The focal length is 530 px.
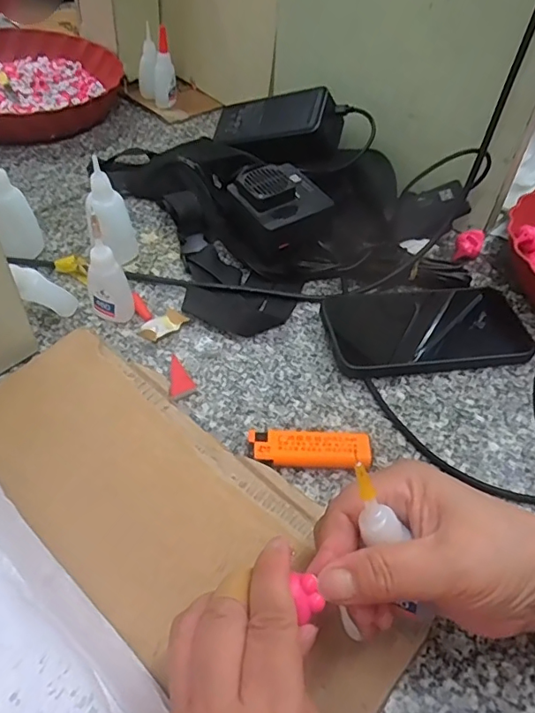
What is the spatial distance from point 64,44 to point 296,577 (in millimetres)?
797

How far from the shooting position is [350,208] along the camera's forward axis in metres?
0.554

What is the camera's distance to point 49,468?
32.0cm

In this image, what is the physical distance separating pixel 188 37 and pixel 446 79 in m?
0.400

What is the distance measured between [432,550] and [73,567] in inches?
7.21

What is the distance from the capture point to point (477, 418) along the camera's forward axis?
38.3cm

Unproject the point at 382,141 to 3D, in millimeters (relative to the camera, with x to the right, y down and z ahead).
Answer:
(121, -226, 557)

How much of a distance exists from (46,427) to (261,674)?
0.224 metres

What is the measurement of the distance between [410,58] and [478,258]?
19.8cm

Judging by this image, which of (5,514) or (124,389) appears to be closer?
(5,514)

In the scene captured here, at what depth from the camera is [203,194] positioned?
516 millimetres

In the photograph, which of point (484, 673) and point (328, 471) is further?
point (328, 471)

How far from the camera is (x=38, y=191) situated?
1.823 feet

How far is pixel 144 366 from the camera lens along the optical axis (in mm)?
395

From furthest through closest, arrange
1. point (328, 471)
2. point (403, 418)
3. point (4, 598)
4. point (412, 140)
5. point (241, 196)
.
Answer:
point (412, 140), point (241, 196), point (403, 418), point (328, 471), point (4, 598)

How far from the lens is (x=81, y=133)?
64.5 cm

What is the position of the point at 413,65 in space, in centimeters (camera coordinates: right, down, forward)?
(13.7, -27.3, 49.7)

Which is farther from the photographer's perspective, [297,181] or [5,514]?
[297,181]

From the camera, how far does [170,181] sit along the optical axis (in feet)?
1.747

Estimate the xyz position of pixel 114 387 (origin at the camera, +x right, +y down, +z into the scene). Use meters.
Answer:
(-0.107, 0.022, 0.371)

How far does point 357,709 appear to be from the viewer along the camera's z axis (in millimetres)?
249

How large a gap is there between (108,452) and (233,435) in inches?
3.24

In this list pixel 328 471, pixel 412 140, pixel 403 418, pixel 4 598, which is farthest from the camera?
pixel 412 140
